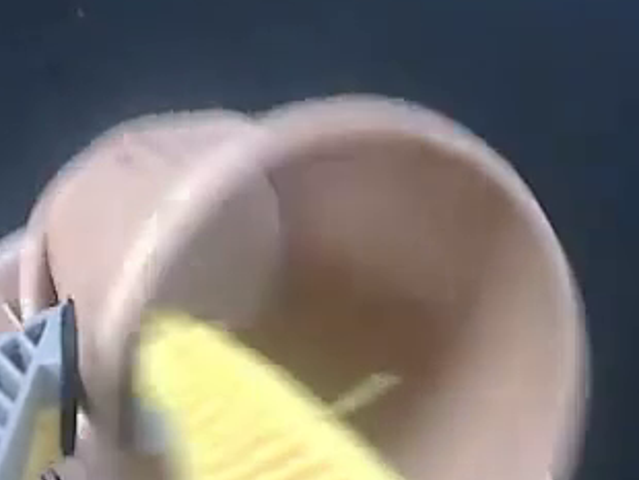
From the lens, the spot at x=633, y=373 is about 39.2 centimetres away.
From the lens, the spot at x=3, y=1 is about 41.4 centimetres away.
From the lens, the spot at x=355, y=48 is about 42.9 centimetres away.
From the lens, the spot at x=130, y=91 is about 40.6 centimetres away.
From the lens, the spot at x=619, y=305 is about 40.1 centimetres away.
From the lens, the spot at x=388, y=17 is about 43.8 centimetres away.
